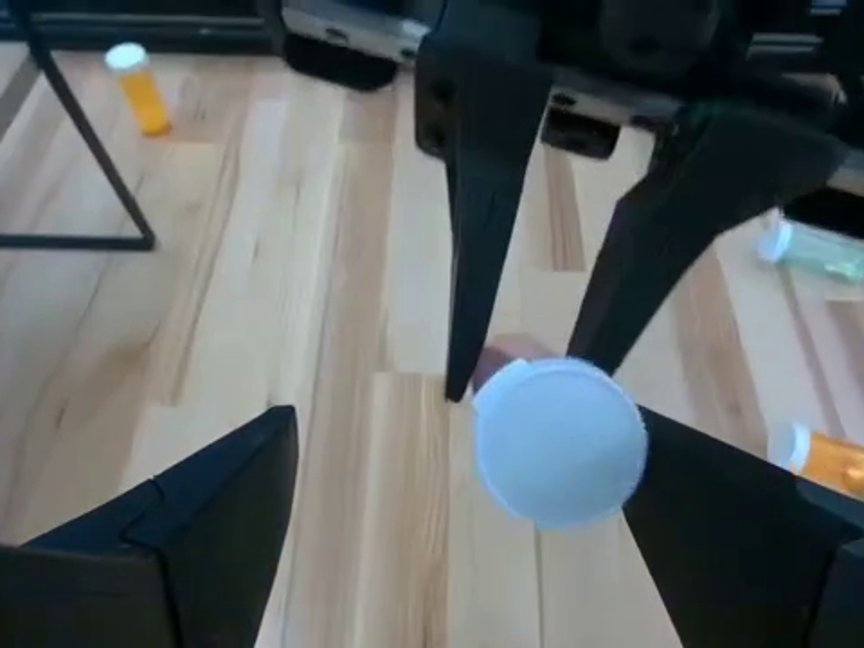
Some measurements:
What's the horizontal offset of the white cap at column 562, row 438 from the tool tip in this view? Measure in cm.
right: 1.5 centimetres
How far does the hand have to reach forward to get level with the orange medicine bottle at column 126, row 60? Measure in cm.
33.9 centimetres
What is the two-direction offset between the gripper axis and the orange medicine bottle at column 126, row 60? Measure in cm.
left: 19.8 centimetres, then up: 9.4 centimetres
